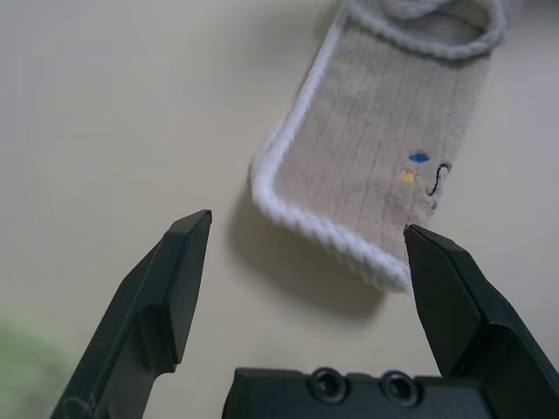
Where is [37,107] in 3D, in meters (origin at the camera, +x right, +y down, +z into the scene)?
(-0.181, -0.078, 0.256)

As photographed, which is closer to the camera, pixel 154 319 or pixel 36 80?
pixel 154 319

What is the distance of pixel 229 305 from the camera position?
0.20 meters

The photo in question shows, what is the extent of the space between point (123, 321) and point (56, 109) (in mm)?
247

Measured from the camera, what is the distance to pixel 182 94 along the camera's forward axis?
0.851 ft

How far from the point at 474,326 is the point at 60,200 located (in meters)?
0.24

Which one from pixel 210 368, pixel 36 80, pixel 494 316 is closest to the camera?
pixel 494 316

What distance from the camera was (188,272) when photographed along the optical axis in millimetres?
98

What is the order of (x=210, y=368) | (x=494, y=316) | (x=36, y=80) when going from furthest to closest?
(x=36, y=80) > (x=210, y=368) > (x=494, y=316)

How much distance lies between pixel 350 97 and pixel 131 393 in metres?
0.22

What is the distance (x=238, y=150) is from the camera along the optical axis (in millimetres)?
239

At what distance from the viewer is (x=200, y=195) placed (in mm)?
225

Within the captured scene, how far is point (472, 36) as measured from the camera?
262mm

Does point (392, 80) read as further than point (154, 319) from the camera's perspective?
Yes

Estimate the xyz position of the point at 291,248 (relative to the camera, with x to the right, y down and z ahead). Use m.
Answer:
(0.007, 0.022, 0.212)

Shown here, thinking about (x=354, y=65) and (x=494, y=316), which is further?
(x=354, y=65)

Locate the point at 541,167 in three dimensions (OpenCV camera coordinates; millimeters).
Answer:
(179, -30, 234)

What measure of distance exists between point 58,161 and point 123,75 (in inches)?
3.32

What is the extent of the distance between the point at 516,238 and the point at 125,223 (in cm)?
24.5

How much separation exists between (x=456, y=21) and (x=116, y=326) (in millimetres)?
310

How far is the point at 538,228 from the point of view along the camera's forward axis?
0.21 m

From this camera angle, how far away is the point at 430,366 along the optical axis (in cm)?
18.4

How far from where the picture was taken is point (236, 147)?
240 millimetres
